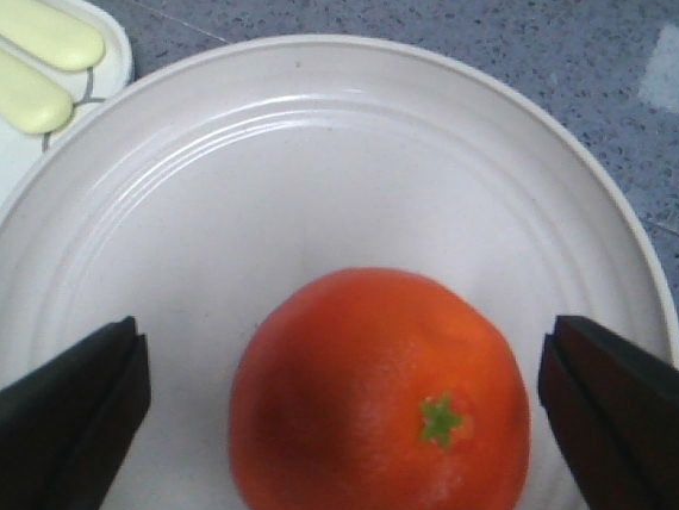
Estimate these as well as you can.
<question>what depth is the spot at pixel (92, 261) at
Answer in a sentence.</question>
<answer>The camera sees the spot at pixel (92, 261) at a depth of 18.6 cm.</answer>
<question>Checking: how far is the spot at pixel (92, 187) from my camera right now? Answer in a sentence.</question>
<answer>Measured from the camera, the spot at pixel (92, 187) is 18.6 cm away.</answer>
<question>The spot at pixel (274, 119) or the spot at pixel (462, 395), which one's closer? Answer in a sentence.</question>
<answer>In the depth comparison of the spot at pixel (462, 395) and the spot at pixel (274, 119), the closer one is the spot at pixel (462, 395).</answer>
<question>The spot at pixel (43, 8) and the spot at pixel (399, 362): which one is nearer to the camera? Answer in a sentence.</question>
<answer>Depth-wise, of the spot at pixel (43, 8) and the spot at pixel (399, 362), the nearer is the spot at pixel (399, 362).</answer>
